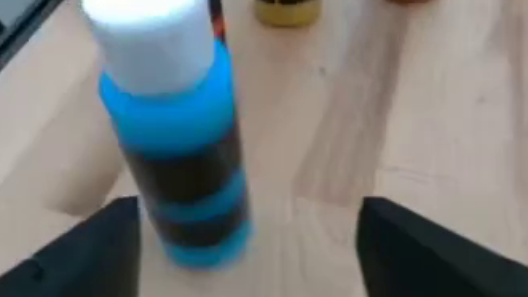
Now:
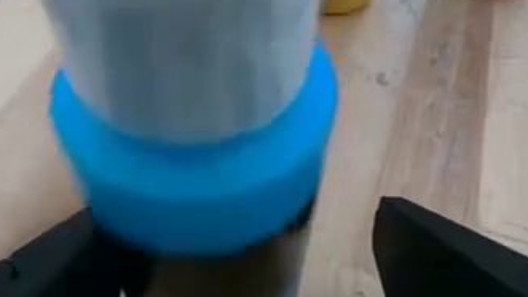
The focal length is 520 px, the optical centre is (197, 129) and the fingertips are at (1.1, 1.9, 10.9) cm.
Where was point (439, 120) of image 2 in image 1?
[361, 97]
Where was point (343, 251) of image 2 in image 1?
[287, 189]
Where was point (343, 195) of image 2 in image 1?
[289, 153]
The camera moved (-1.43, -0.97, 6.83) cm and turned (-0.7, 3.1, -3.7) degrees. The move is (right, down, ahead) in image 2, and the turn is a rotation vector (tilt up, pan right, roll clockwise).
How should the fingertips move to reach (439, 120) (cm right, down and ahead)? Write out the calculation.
Same point in image 1: (361, 97)
Lens distortion: small
Without the rotation = (361, 97) rotated by (0.7, -3.1, 3.7) degrees = (333, 101)
Shift in x = 333 - 439 = -106 px
Pixels from centre = 333 - 197 = 136 px
Depth = (focal length · move right - pixels from centre · move ahead) / shift = (520 · (-1.43) - 136 · 6.83) / (-106) = (-743.6 - 928.88) / (-106) = -1672.48 / (-106) = 15.8 cm
Right of the camera = (x - centre x) · depth / focal length = (439 - 197) · 15.8 / 520 = 7.4 cm
Down from the camera = (y - centre y) · depth / focal length = (120 - 129) · 15.8 / 520 = -0.3 cm
Offset = (right, down, depth) - fingertips = (7.4, -0.3, 15.8) - (1.1, 1.9, 10.9) = (6.3, -2.2, 4.9) cm
Between the fingers? no
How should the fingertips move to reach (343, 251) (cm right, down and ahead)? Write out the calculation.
Same point in image 1: (287, 189)
Lens distortion: small
Without the rotation = (287, 189) rotated by (0.7, -3.1, 3.7) degrees = (254, 187)
Shift in x = 254 - 343 = -89 px
Pixels from centre = 254 - 197 = 57 px
Depth = (focal length · move right - pixels from centre · move ahead) / shift = (520 · (-1.43) - 57 · 6.83) / (-89) = (-743.6 - 389.31) / (-89) = -1132.91 / (-89) = 12.7 cm
Right of the camera = (x - centre x) · depth / focal length = (343 - 197) · 12.7 / 520 = 3.6 cm
Down from the camera = (y - centre y) · depth / focal length = (251 - 129) · 12.7 / 520 = 3.0 cm
Offset = (right, down, depth) - fingertips = (3.6, 3.0, 12.7) - (1.1, 1.9, 10.9) = (2.5, 1.1, 1.8) cm
Between the fingers? maybe
